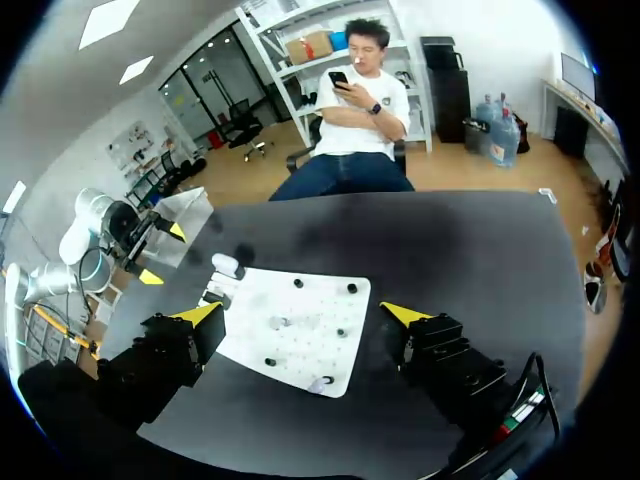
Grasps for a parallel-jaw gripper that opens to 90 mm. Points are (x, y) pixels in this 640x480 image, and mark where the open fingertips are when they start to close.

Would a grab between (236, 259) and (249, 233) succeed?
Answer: No

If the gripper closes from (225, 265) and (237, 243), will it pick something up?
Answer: No

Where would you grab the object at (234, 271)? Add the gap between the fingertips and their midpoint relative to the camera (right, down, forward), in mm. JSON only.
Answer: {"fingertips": [[225, 280], [238, 259]], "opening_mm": 45, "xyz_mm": [-137, 66, 362]}

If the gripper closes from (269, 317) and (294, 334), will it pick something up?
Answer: Yes

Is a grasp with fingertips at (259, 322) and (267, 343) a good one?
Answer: No

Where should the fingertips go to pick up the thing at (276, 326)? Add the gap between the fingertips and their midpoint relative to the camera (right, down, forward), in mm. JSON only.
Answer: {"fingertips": [[277, 312], [285, 334]], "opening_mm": 37, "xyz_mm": [-36, 123, 269]}

